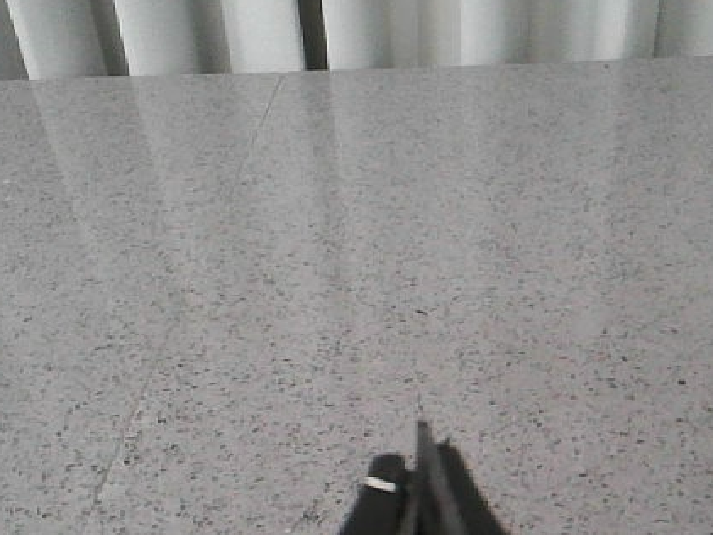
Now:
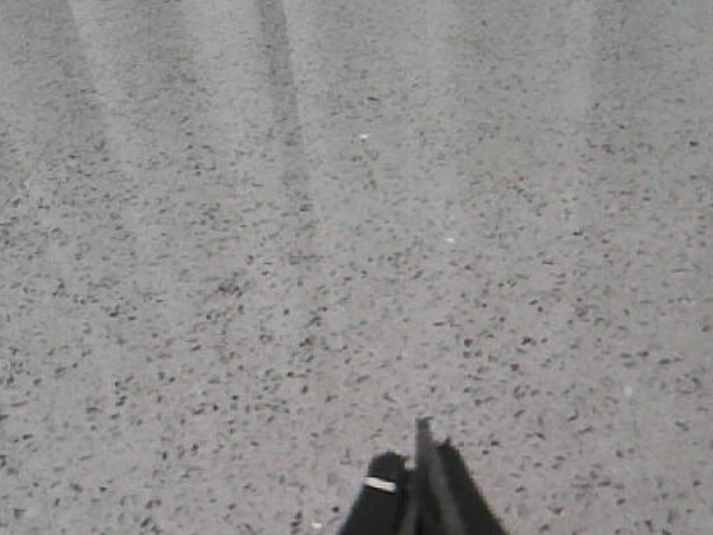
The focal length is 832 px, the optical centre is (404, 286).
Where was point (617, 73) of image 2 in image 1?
[623, 290]
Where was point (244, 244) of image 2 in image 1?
[321, 468]
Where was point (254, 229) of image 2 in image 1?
[328, 452]
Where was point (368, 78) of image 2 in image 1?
[416, 284]
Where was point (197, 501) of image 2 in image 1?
out of view
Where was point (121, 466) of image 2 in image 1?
out of view
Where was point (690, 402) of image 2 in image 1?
out of view
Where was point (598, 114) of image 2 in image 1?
[606, 337]
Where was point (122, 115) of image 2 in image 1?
[216, 319]
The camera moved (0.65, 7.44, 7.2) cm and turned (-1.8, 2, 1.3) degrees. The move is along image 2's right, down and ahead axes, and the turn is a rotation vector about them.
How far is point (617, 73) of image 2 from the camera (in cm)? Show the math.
In image 1: (623, 290)
Lens distortion: small
Without the rotation = (623, 290) rotated by (1.8, -2, -1.3) degrees = (592, 259)
Shift in y = 259 − 73 = 186 px
Pixels from centre = 259 − 286 = -27 px
Depth = (focal length × move down − pixels from centre × move ahead) ÷ shift = (832 × 7.44 − (-27) × 7.2) ÷ 186 = (6190.08 − (-194.4)) ÷ 186 = 6384.48 ÷ 186 = 34.3 cm
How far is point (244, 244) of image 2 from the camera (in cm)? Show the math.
In image 1: (321, 468)
Lens distortion: small
Without the rotation = (321, 468) rotated by (1.8, -2, -1.3) degrees = (296, 444)
Shift in y = 444 − 244 = 200 px
Pixels from centre = 444 − 286 = 158 px
Depth = (focal length × move down − pixels from centre × move ahead) ÷ shift = (832 × 7.44 − 158 × 7.2) ÷ 200 = (6190.08 − 1137.6) ÷ 200 = 5052.48 ÷ 200 = 25.3 cm
